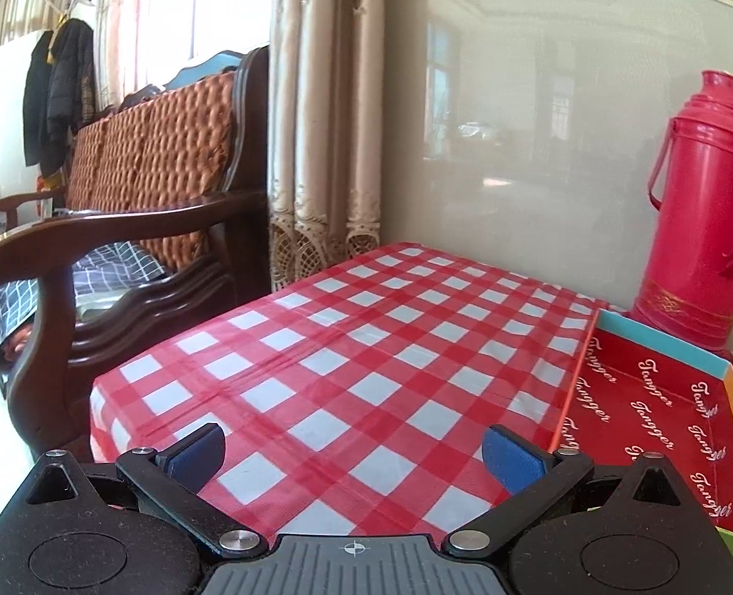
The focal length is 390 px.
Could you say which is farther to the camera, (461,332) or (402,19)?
(402,19)

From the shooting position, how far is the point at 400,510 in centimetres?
20.9

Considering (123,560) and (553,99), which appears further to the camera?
(553,99)

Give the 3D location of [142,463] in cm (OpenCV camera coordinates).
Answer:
(-5.5, 4.0, 7.9)

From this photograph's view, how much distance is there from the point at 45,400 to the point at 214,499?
0.543 metres

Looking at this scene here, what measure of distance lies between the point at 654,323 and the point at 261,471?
46.2cm

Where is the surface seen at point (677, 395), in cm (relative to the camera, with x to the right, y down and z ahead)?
(33.2, 9.4, 30.9)

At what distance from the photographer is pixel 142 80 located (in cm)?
130.0

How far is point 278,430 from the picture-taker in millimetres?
266

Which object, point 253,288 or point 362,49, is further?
point 253,288

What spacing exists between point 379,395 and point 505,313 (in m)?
0.229

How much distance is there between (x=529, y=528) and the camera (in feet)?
0.202

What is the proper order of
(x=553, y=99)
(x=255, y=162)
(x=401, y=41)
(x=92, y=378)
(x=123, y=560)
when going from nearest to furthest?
(x=123, y=560) → (x=553, y=99) → (x=92, y=378) → (x=401, y=41) → (x=255, y=162)

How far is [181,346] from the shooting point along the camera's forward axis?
356mm

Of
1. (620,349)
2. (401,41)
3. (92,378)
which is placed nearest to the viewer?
(620,349)

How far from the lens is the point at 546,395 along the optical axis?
0.316 meters

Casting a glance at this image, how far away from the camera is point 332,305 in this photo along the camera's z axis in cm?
45.3

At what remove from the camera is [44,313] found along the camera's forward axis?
480mm

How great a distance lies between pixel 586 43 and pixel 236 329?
25.31 inches

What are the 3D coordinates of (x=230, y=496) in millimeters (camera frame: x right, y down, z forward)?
(-84, 121, 208)

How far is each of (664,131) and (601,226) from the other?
0.190 m

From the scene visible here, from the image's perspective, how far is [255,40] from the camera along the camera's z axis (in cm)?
94.4

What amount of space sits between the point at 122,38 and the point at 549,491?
81.85 inches
